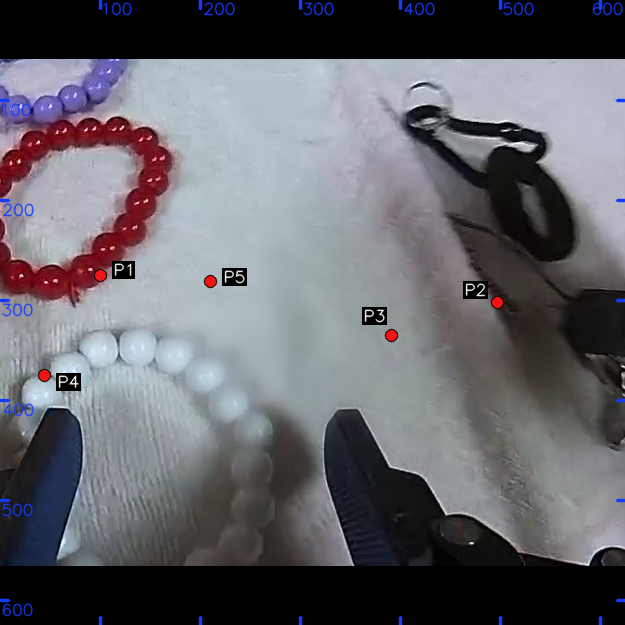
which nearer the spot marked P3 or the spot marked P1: the spot marked P1
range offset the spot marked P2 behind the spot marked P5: 3.4 cm
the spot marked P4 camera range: 12.4 cm
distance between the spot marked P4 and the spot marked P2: 14.2 cm
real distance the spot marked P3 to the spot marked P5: 5.4 cm
